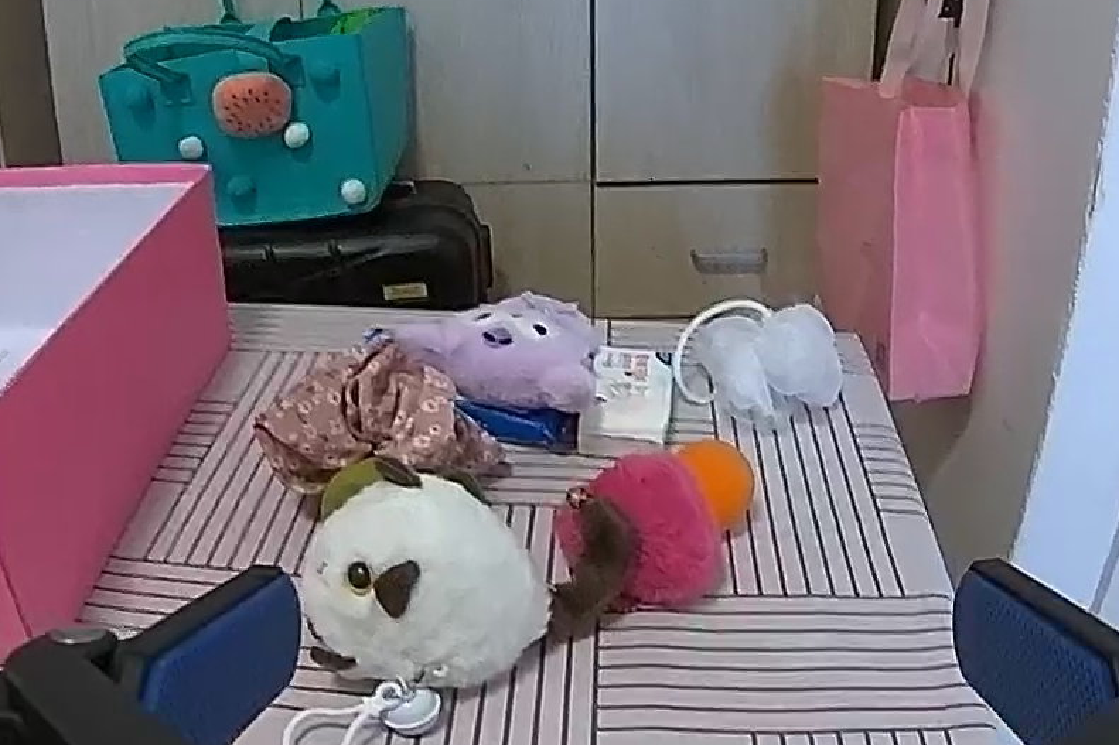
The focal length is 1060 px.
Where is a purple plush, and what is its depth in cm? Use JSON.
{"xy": [515, 347], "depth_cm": 50.0}
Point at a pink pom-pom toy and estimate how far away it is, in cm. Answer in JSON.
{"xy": [654, 532], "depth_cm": 39.7}
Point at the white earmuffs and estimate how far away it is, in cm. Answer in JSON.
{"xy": [770, 352], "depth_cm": 52.6}
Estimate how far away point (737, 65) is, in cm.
126.0
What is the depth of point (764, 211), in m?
1.351
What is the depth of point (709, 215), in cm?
134.8
